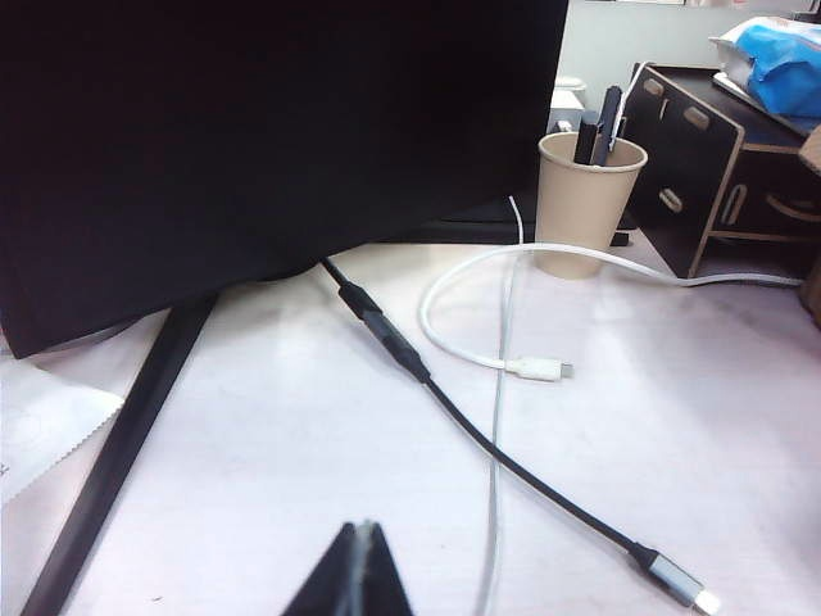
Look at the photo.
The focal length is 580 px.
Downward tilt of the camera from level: 34°
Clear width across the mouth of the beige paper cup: 0.063 m
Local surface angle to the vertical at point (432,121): 3°
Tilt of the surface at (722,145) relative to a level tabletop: 89°
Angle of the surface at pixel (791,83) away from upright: 9°
